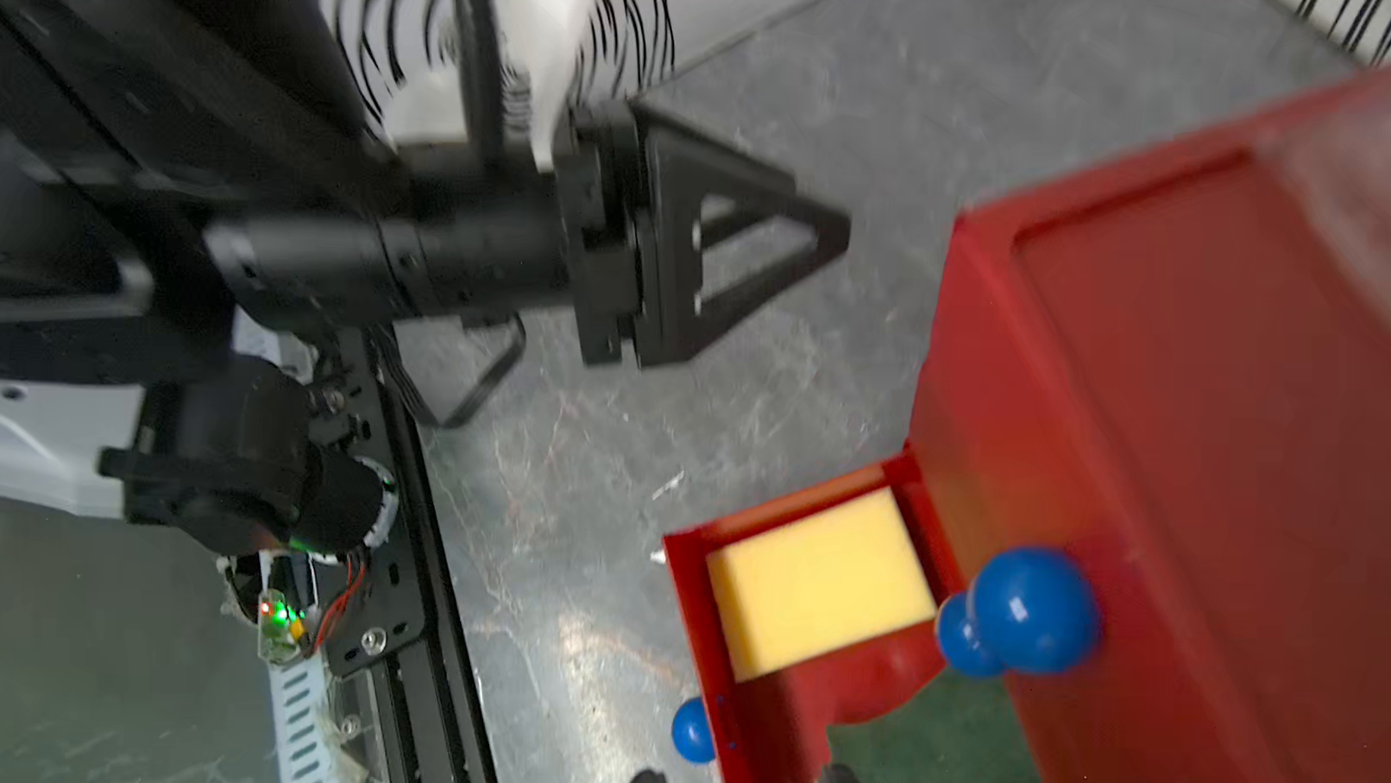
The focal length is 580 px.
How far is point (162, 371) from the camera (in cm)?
18.9
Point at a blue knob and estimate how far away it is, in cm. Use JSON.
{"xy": [1032, 607], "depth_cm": 14.5}
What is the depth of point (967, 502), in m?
0.227
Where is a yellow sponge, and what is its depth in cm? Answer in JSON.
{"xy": [820, 585], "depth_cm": 33.1}
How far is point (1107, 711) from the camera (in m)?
0.157
